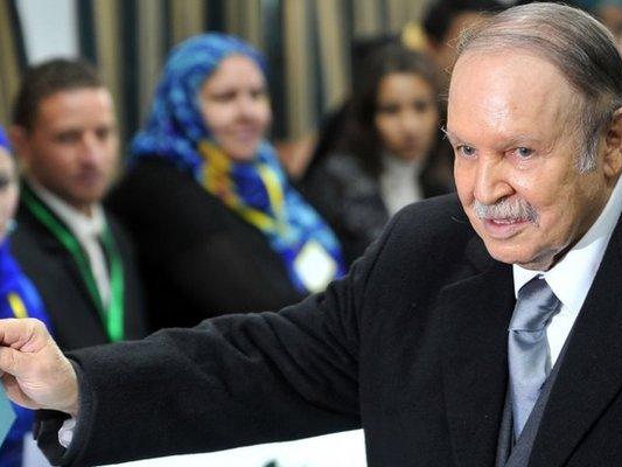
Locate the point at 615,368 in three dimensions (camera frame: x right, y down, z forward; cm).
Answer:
(41, 18, 329)

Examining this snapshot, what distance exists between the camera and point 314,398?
3.88 meters

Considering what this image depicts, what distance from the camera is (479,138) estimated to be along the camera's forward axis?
3.22 meters

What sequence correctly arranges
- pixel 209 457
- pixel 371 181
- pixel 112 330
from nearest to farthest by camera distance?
1. pixel 209 457
2. pixel 112 330
3. pixel 371 181

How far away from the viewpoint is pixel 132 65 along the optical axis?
8.77 metres

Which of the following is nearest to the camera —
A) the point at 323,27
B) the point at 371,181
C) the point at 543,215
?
the point at 543,215

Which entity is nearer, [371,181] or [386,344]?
[386,344]

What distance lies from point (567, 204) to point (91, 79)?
3.93 metres

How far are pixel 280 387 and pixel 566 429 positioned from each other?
700mm

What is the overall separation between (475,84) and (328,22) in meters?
6.86

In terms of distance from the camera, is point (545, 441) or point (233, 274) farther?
point (233, 274)

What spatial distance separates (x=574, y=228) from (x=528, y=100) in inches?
9.0

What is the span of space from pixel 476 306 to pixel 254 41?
585cm

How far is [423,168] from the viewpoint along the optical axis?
873cm

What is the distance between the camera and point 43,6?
8189 mm

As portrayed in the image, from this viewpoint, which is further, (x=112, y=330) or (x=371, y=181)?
(x=371, y=181)

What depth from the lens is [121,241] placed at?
6.98m

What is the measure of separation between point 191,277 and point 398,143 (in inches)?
56.4

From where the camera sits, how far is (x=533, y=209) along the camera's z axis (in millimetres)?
3244

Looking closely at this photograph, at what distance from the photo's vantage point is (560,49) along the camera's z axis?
127 inches

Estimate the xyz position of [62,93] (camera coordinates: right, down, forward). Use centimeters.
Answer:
(-71, -40, 696)

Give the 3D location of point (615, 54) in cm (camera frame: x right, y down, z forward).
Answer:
(42, -25, 334)

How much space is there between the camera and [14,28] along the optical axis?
26.2 feet
